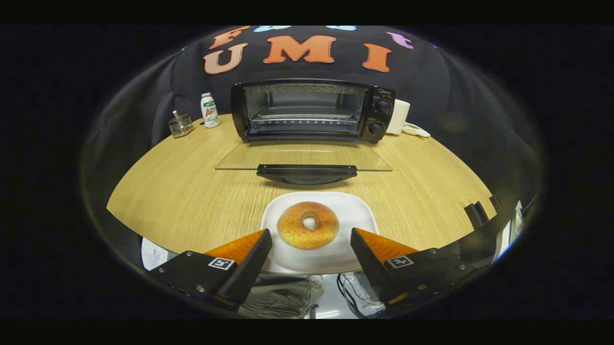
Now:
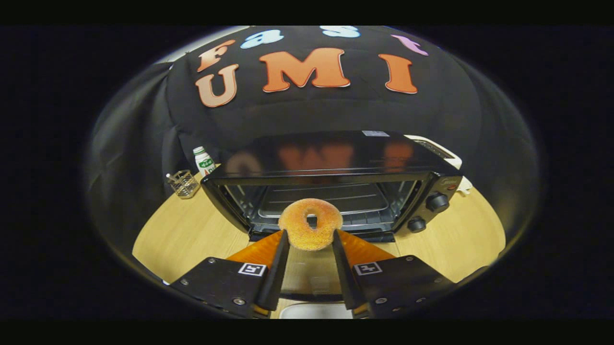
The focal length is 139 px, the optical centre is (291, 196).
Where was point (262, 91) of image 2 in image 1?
[262, 62]
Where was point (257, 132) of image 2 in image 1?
hidden
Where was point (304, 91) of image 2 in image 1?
[296, 63]
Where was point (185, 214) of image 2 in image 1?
[182, 146]
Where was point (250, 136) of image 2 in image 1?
hidden
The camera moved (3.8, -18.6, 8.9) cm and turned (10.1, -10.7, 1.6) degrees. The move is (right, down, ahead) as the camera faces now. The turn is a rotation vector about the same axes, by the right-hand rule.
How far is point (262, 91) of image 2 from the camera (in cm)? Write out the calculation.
Match in image 1: (262, 62)
Lens distortion: too large to triangulate
Estimated depth: about 51.7 cm
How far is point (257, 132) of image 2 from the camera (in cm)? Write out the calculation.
Match in image 1: hidden, so can't triangulate
Estimated depth: about 71.3 cm
